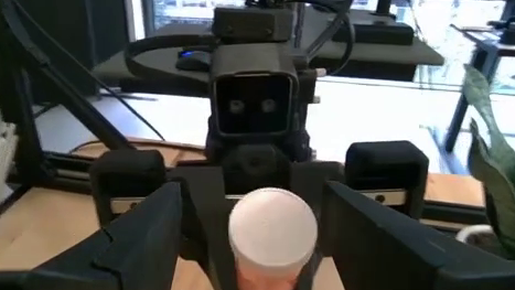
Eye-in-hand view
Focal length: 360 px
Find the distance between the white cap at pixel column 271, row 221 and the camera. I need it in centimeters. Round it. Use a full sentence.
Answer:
Along the camera's viewing axis, the white cap at pixel column 271, row 221 is 10 centimeters out.
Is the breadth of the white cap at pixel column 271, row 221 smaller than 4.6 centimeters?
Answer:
yes
